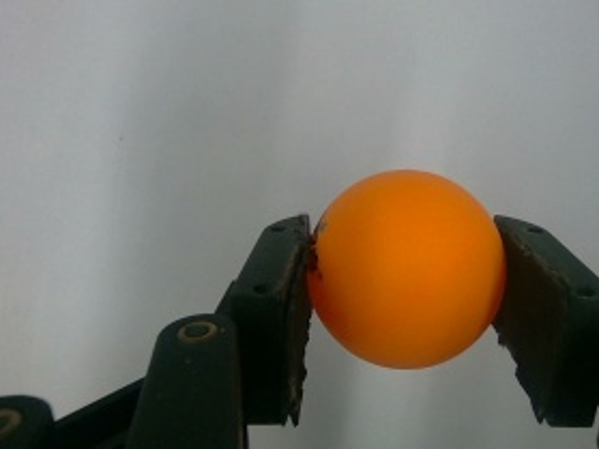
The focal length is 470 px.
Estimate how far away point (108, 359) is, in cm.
21.0
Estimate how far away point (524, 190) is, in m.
0.194
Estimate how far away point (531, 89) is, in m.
0.193
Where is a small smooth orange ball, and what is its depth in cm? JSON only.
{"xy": [406, 276], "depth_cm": 7.1}
